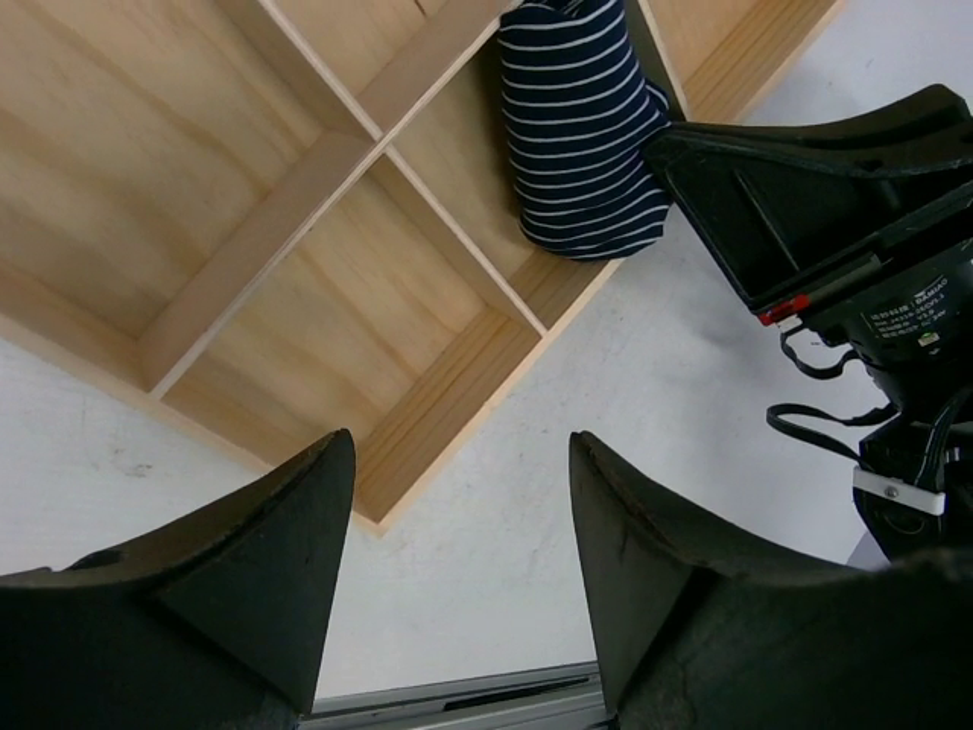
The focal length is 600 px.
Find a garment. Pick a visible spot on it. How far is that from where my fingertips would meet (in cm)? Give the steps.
Where the fingertips would meet: at (463, 440), depth ≈ 14.9 cm
Garment: at (583, 110), depth ≈ 21.7 cm
Ahead = object depth - fingertip depth = 21.7 - 14.9 = 6.8 cm
Right of the fingertips ≈ 4.1 cm
Down from the fingertips ≈ -11.2 cm
Distance = √(ahead² + right² + down²) = √(6.8² + 4.1² + (-11.2)²) = 13.7 cm
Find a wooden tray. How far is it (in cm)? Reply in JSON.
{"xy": [262, 239], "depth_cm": 19.8}
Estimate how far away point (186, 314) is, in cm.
20.1
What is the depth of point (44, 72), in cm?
17.5
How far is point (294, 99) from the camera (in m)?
0.210
